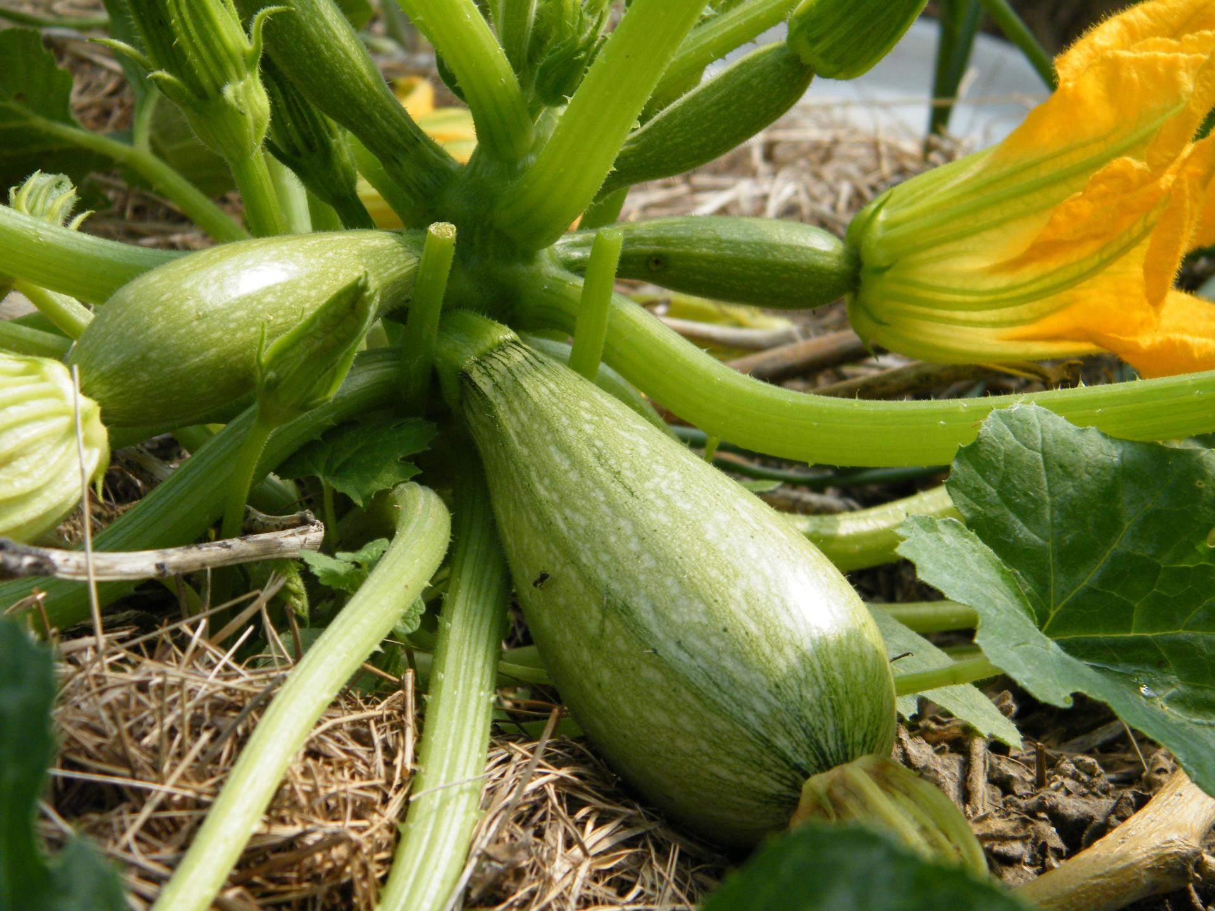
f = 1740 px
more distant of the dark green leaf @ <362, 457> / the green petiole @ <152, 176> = The green petiole.
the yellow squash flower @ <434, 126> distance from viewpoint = 68.0 centimeters.
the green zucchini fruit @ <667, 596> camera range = 43.2 centimeters.
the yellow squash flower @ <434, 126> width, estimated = 5.2 centimeters.
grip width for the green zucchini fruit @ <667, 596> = 6.9 centimeters.
